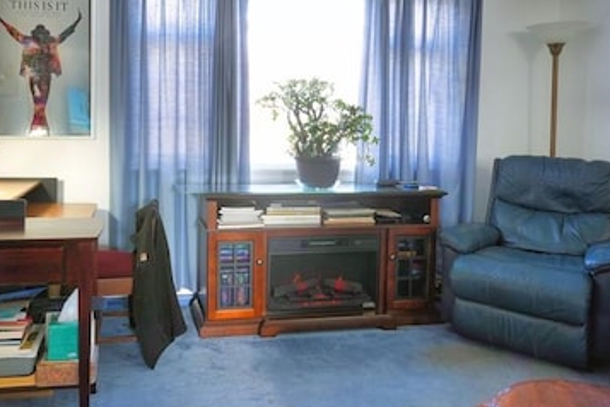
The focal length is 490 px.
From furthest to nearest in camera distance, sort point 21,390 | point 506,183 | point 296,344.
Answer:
1. point 506,183
2. point 296,344
3. point 21,390

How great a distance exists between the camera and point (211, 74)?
3.02 meters

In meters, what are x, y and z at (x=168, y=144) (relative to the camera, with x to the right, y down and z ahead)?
(-0.88, -0.38, 3.01)

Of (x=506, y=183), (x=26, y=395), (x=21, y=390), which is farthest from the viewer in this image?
(x=506, y=183)

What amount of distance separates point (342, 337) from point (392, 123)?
1457 mm

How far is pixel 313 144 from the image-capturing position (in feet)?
9.86

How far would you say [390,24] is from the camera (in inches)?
133

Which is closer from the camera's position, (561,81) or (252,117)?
(252,117)

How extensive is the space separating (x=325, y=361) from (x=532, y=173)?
1.79 m

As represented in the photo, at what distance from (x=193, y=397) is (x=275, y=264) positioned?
3.21 feet

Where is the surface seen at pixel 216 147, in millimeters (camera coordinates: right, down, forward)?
(-587, -366, 3103)

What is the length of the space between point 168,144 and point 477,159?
2306 millimetres

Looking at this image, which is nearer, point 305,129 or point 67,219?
point 67,219

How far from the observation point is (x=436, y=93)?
357cm

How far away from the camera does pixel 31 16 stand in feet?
8.88

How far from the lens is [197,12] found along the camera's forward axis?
2.93 metres

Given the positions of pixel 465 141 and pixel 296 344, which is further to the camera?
pixel 465 141

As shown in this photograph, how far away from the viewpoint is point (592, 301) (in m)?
2.65

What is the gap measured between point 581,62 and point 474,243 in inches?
69.7

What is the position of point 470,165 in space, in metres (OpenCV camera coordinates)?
(1.15, -0.30, 3.72)

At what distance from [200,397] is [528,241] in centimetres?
215

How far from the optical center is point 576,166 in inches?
127

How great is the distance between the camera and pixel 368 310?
3135mm
